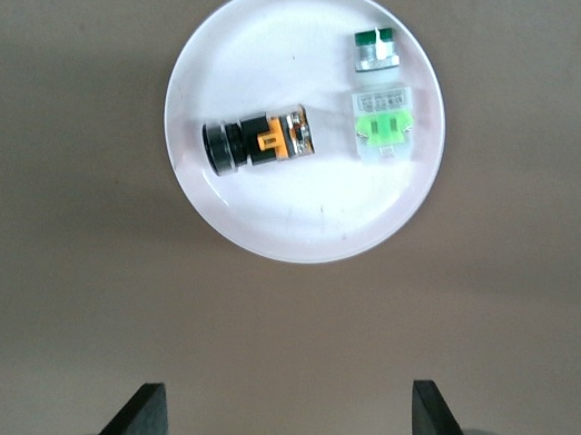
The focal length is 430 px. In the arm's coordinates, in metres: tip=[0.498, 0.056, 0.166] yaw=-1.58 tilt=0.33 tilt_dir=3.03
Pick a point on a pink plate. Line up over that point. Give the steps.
Pink plate: at (292, 225)
Going straight down, the gripper lands at: (312, 216)
Offset right in the image ≈ -0.015 m
Offset up in the image ≈ -0.006 m
Image right, in the arm's axes = (cos(yaw), sin(yaw)) = (cos(-1.58), sin(-1.58)) = (-0.009, -1.000)
Image up, in the arm's axes = (-sin(yaw), cos(yaw)) = (1.000, -0.009)
Move = offset right × image right + offset up × image up = -0.015 × (-0.009, -1.000) + (-0.006) × (1.000, -0.009) = (-0.006, 0.015) m
Target = tip + move = (0.498, 0.056) + (-0.006, 0.015) = (0.492, 0.071) m
Length of the move = √((-0.006)² + 0.015²) = 0.016 m
Lined up before moving (within 0.02 m)? 0.016 < 0.02, so yes
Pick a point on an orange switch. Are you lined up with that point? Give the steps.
Orange switch: at (257, 140)
Going straight down, the gripper lands at: (312, 216)
Offset right in the image ≈ -0.031 m
Offset up in the image ≈ 0.066 m
Image right, in the arm's axes = (cos(yaw), sin(yaw)) = (cos(-1.58), sin(-1.58)) = (-0.009, -1.000)
Image up, in the arm's axes = (-sin(yaw), cos(yaw)) = (1.000, -0.009)
Move = offset right × image right + offset up × image up = -0.031 × (-0.009, -1.000) + 0.066 × (1.000, -0.009) = (0.066, 0.030) m
Target = tip + move = (0.498, 0.056) + (0.066, 0.030) = (0.564, 0.086) m
Length of the move = √(0.066² + 0.030²) = 0.072 m
Lined up (within 0.02 m)? 0.072 ≥ 0.02, so no
